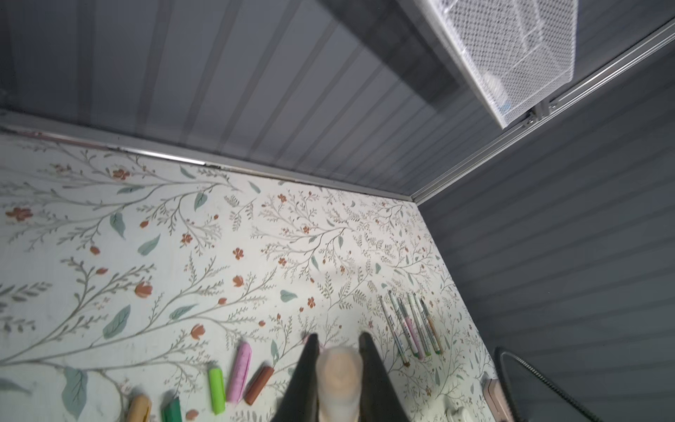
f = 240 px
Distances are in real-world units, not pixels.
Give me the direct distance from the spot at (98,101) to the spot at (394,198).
roughly 73.5 centimeters
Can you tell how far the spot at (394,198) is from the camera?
roughly 82.8 centimeters
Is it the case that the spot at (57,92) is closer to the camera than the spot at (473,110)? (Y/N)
Y
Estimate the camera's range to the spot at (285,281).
roughly 39.0 centimeters
